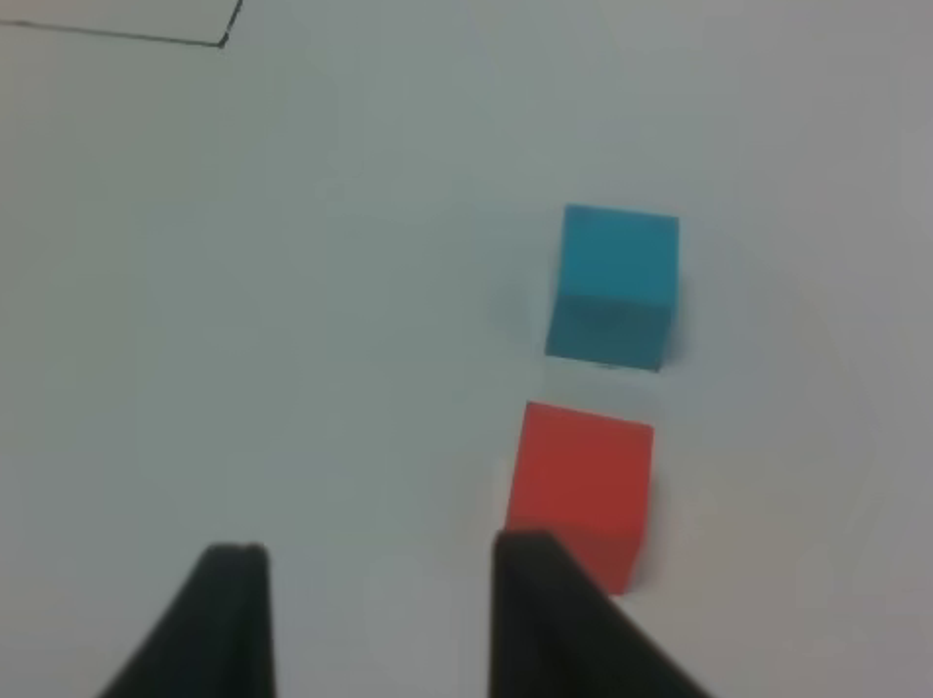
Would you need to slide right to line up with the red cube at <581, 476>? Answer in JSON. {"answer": true}
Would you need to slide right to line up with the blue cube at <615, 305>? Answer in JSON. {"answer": true}
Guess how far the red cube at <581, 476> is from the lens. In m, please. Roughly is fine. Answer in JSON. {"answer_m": 0.35}
